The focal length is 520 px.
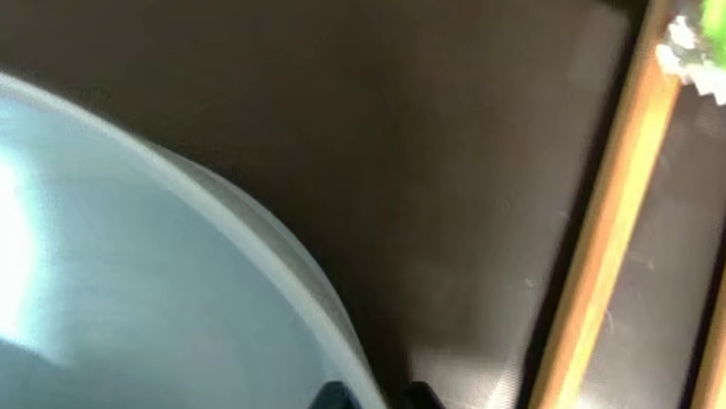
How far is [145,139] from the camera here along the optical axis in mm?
95

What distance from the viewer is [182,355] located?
0.328 feet

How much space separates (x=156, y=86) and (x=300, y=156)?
0.092 feet

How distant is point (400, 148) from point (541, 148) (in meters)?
0.024

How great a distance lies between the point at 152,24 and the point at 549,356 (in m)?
0.092

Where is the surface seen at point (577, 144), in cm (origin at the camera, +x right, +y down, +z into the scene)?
(3.7, -1.0, 9.0)

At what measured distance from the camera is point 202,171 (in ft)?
0.313

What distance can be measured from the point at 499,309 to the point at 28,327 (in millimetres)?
91

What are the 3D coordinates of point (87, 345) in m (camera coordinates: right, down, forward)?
(-0.054, 0.028, 0.102)

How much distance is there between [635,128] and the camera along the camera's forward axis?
0.284 ft

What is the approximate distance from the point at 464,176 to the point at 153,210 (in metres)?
0.056

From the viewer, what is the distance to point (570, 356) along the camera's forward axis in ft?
0.303

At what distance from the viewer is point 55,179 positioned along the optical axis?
97 millimetres

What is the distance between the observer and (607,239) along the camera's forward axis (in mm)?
89

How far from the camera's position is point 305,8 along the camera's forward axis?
89 mm

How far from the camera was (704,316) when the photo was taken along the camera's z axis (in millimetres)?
92

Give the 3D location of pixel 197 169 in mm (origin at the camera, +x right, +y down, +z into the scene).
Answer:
(-30, -6, 95)
